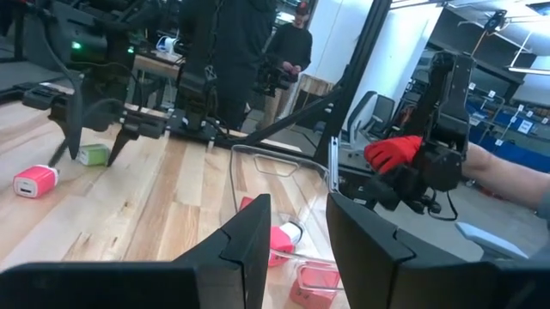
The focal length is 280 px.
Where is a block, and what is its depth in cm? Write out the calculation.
Location: (91, 154)
Edges: (93, 144), (93, 166)
Apparent span = 166 - 144 = 22 px
Real span ≈ 3.5 cm
Distance = focal length * real span / apparent span = 280 * 3.5 / 22 = 44.5 cm
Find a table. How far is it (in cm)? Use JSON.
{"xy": [185, 193], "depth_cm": 47.2}
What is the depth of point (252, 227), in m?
0.07
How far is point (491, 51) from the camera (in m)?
4.49
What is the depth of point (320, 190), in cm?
69.3
